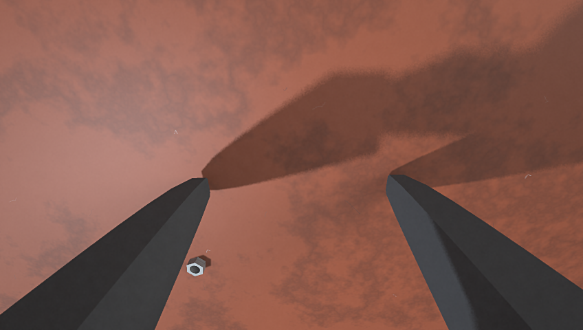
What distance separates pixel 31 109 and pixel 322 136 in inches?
5.42

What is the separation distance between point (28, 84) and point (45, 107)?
0.036ft

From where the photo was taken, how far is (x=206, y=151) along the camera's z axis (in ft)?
0.424

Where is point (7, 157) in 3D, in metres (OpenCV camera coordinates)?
(-0.146, -0.004, 0.134)

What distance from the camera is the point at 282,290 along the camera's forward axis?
0.170m

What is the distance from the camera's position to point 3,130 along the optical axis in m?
0.128

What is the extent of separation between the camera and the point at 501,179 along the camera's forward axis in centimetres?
13.1

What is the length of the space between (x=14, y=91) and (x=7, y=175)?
0.050 metres

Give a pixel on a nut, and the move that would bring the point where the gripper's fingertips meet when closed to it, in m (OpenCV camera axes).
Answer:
[195,269], offset (-0.062, 0.054, 0.028)

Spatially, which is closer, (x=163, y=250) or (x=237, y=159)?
(x=163, y=250)

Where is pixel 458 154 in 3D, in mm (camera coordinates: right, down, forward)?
(80, -5, 126)

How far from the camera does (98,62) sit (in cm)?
11.3

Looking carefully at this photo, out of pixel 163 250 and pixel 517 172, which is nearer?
pixel 163 250

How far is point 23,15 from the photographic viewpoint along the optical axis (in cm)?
10.6

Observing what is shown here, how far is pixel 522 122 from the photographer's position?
0.388 feet

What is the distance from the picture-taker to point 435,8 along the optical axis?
101 mm
